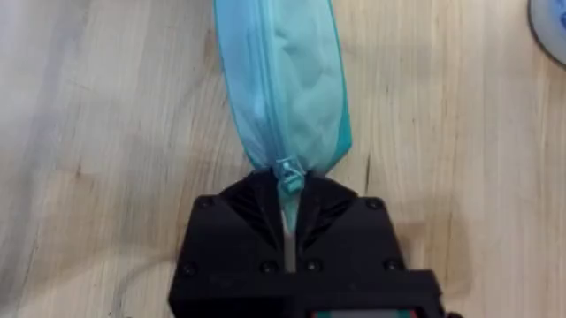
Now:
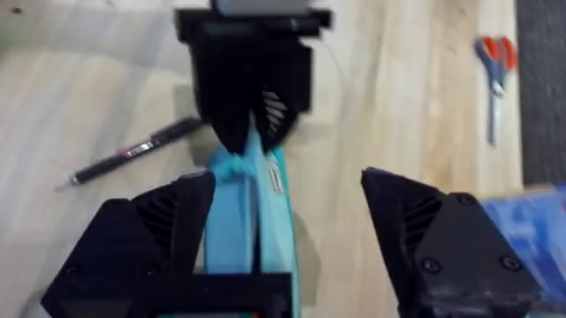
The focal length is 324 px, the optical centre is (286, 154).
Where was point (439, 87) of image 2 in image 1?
out of view
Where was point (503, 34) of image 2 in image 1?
out of view
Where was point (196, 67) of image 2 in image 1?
moved
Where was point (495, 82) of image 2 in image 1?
out of view
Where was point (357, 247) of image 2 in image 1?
[430, 32]
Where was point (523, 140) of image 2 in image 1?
out of view
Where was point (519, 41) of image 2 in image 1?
out of view
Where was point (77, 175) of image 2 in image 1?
out of view
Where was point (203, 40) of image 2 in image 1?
moved
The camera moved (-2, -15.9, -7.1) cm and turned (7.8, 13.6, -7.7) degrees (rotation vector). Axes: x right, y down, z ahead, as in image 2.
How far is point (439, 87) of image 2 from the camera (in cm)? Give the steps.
In image 1: out of view, so can't triangulate
Depth by eye ≈ 48.3 cm
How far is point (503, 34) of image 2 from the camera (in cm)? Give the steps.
In image 1: out of view, so can't triangulate
Depth by eye ≈ 56.8 cm
